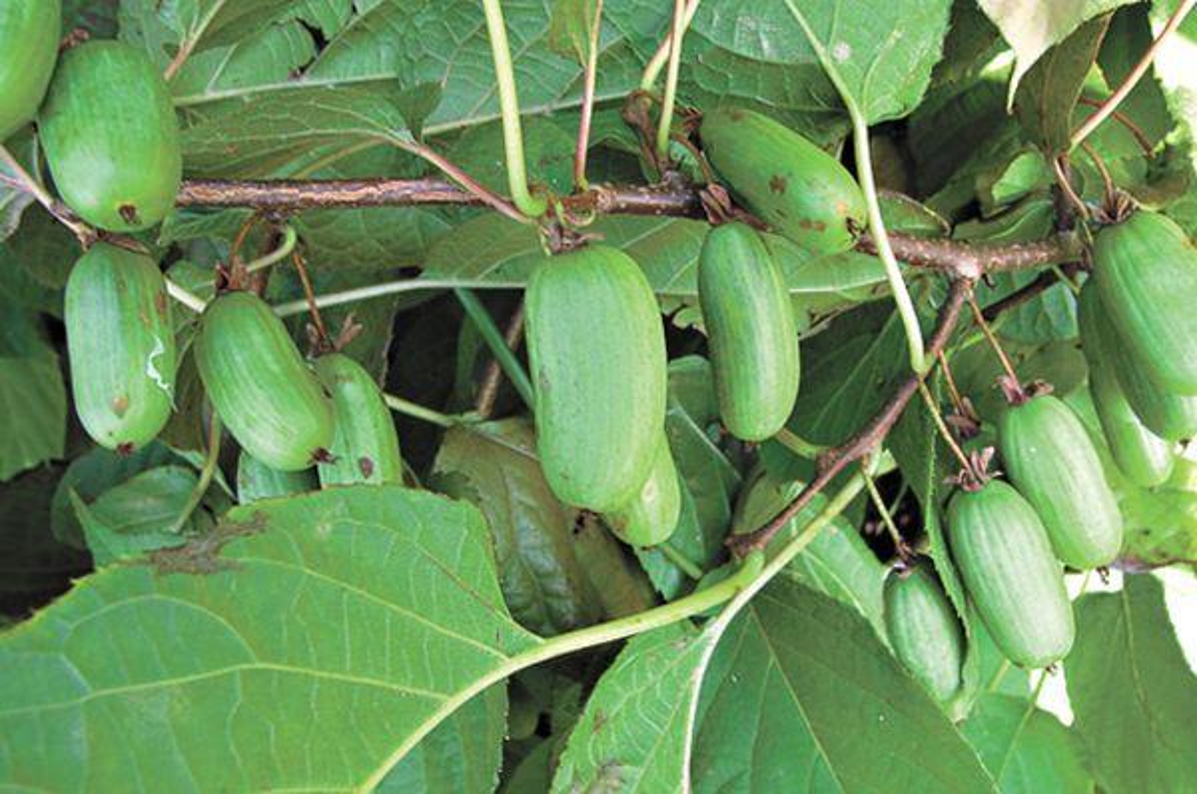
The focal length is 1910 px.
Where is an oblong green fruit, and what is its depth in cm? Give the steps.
Position in the image: (595, 376)
Opposite edges: (589, 248), (603, 511)
Apparent span = √((603 - 589)² + (511 - 248)²) = 263 px
Physical span ≈ 3.4 cm
Depth = focal length × physical span / apparent span = 1910 × 3.4 / 263 = 24.7 cm
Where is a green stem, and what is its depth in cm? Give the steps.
Position in the image: (388, 292)
Opposite edges: (274, 308), (521, 282)
Apparent span = √((521 - 274)² + (308 - 282)²) = 248 px
Physical span ≈ 4.3 cm
Depth = focal length × physical span / apparent span = 1910 × 4.3 / 248 = 33.1 cm
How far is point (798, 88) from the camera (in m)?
0.298
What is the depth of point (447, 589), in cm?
28.0
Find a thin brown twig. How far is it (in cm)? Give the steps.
Position in the image: (864, 433)
Opposite edges: (743, 555), (970, 280)
Apparent span = √((970 - 743)² + (555 - 280)²) = 357 px
Physical span ≈ 5.6 cm
Depth = focal length × physical span / apparent span = 1910 × 5.6 / 357 = 30.0 cm
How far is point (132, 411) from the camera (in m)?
0.262
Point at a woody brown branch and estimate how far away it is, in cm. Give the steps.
Position in the image: (599, 204)
Opposite edges: (192, 180), (1078, 252)
Apparent span = √((1078 - 192)² + (252 - 180)²) = 889 px
Physical span ≈ 12.6 cm
Depth = focal length × physical span / apparent span = 1910 × 12.6 / 889 = 27.1 cm
